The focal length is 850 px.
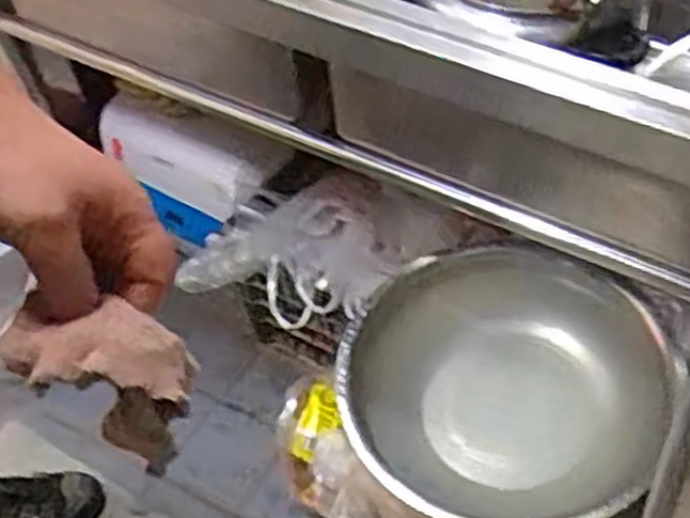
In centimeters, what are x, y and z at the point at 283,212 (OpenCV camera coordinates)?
(-9.1, -7.5, 141.0)

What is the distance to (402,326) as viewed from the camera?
106.6 centimetres

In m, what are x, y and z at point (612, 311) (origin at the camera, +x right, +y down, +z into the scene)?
(0.334, 0.066, 1.026)

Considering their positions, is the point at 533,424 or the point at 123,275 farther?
the point at 533,424

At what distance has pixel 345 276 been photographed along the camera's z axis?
129.7 cm

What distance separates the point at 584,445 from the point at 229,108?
24.82 inches

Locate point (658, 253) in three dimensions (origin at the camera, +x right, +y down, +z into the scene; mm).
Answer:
(362, -6, 943)

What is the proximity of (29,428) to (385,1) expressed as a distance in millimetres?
1060

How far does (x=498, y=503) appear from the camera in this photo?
3.079 feet

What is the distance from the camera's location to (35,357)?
471mm

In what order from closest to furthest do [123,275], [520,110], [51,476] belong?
[123,275]
[520,110]
[51,476]

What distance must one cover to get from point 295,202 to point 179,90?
0.894 feet

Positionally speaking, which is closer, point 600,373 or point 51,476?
point 600,373

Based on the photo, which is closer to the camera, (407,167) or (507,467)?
(507,467)

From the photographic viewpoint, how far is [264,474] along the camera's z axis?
4.744 ft

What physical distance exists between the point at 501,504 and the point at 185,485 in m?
0.68

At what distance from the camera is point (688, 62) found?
116.3 centimetres

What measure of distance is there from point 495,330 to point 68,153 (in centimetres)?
67.6

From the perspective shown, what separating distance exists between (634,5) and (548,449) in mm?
504

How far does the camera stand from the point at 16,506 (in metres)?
1.33

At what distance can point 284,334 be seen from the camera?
1617 mm

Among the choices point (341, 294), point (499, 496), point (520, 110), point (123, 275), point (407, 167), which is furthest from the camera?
point (341, 294)

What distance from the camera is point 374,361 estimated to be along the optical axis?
1.03 meters
